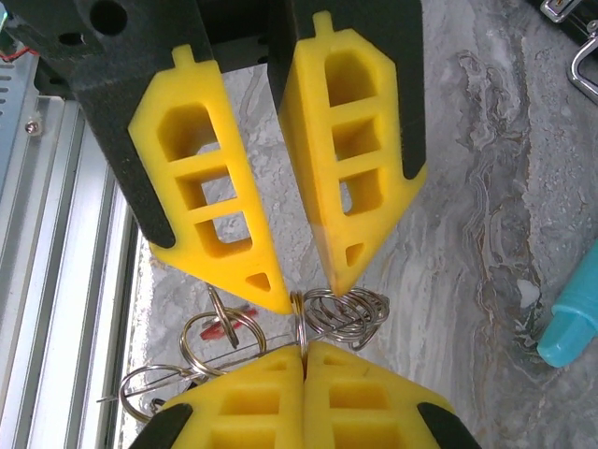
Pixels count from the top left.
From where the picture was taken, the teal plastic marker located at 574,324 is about 24.9 centimetres away.
